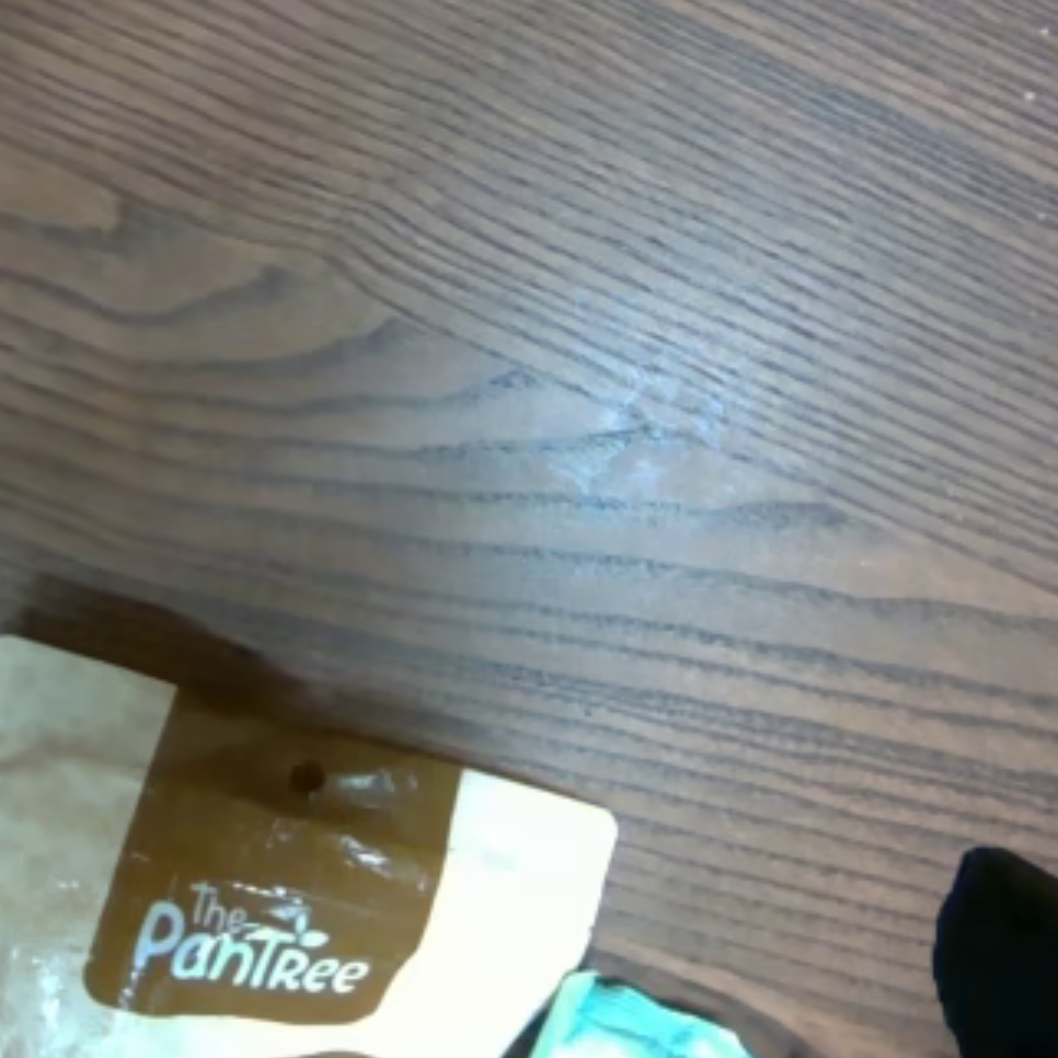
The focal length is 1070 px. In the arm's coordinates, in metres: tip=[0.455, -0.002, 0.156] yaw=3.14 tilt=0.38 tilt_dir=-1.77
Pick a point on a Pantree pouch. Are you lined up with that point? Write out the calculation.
Pantree pouch: pixel (267, 908)
Spot straight below the gripper: (365, 605)
Gap right in the picture ≈ -0.021 m
Gap up in the picture ≈ -0.060 m
Picture right, in the arm's axes = (cos(yaw), sin(yaw)) = (cos(3.14), sin(3.14)) = (-1.000, 0.002)
Picture up, in the arm's axes = (-sin(yaw), cos(yaw)) = (-0.002, -1.000)
Move = gap right × picture right + gap up × picture up = -0.021 × (-1.000, 0.002) + (-0.060) × (-0.002, -1.000) = (0.021, 0.060) m
Target = tip + move = (0.455, -0.002) + (0.021, 0.060) = (0.476, 0.058) m
Distance to move = √(0.021² + 0.060²) = 0.064 m
Lined up (within 0.02 m)? 0.064 ≥ 0.02, so no
